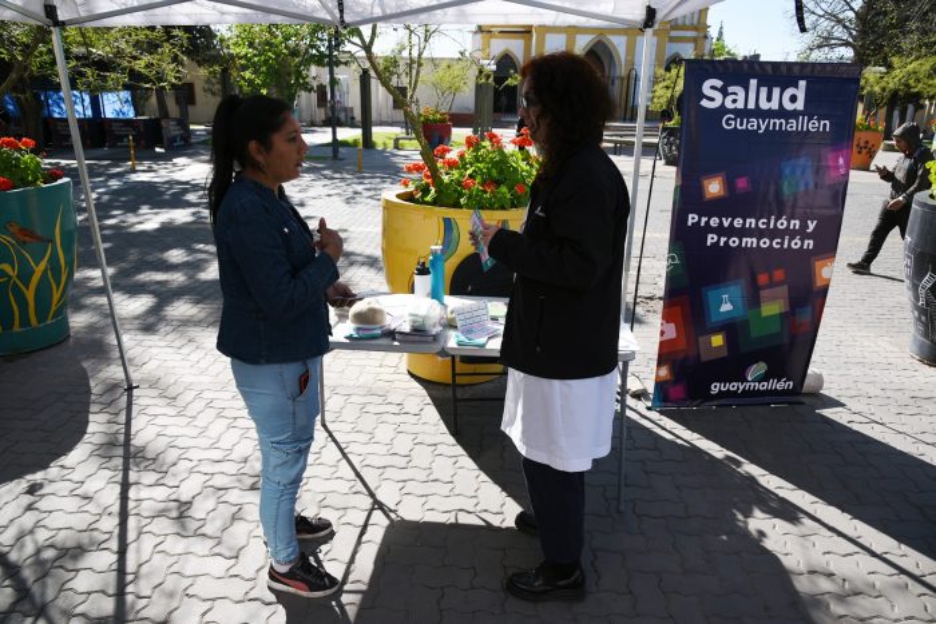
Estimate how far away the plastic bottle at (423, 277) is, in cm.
379.1
